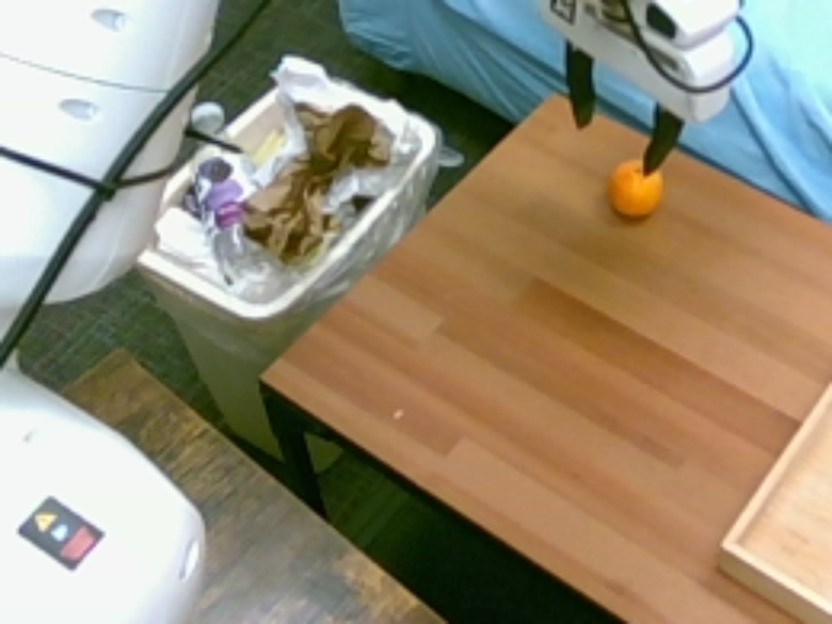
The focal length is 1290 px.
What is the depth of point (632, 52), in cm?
108.1
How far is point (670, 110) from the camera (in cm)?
109.0
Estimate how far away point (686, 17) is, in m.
1.002
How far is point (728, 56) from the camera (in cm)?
103.7
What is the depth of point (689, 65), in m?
1.022
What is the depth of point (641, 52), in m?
1.072
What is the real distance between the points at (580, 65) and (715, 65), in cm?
16.5
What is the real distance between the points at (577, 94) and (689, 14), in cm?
20.2
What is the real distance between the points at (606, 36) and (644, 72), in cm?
4.8
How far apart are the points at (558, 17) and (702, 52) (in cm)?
16.8
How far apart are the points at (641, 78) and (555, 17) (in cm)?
10.7
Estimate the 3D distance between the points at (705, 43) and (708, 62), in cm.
1.5
